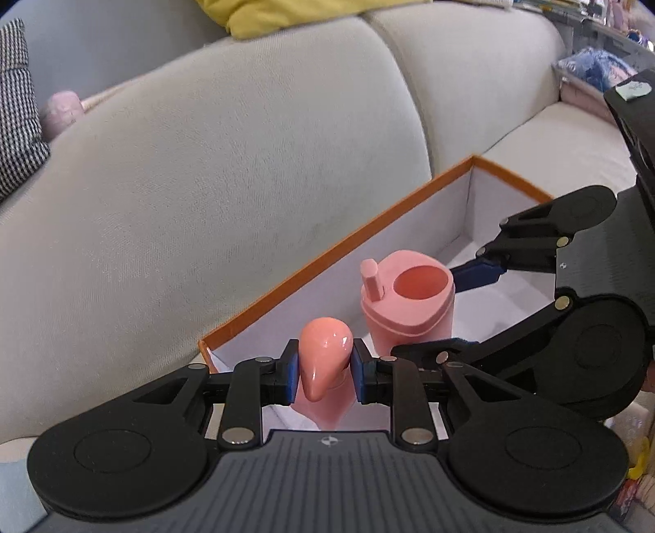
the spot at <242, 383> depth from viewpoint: 8.3 cm.
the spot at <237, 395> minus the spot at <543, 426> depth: 2.4 cm.
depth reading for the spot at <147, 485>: 3.8 cm.
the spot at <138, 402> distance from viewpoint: 6.3 cm.
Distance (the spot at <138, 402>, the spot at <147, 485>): 3.1 cm.
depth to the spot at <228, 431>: 6.0 cm.
